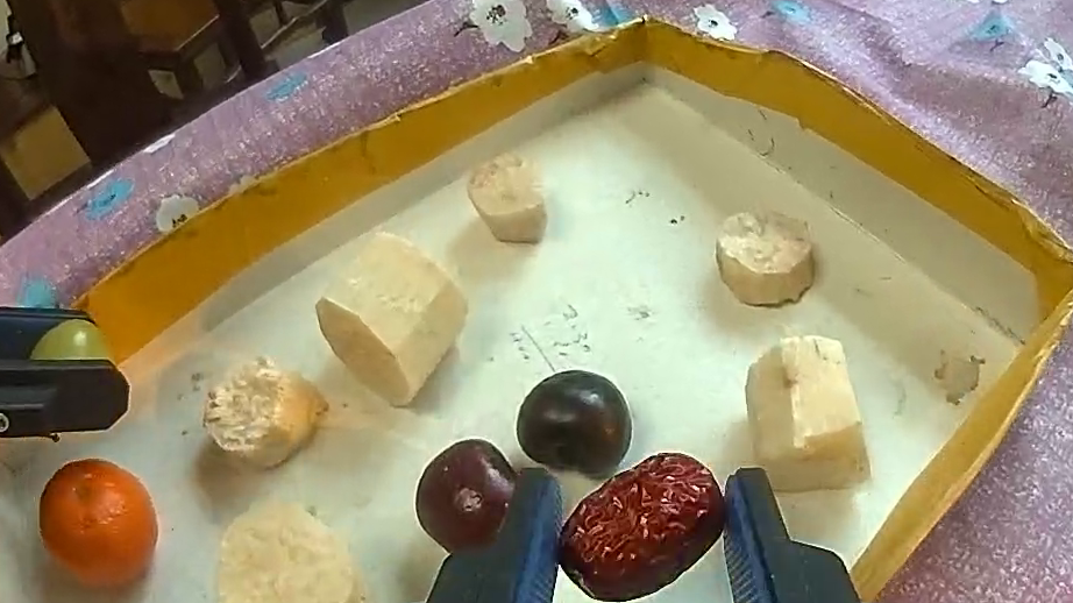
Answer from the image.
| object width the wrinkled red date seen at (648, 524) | 2.0 cm |
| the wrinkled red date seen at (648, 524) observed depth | 11.2 cm |
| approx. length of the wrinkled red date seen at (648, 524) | 2.9 cm |
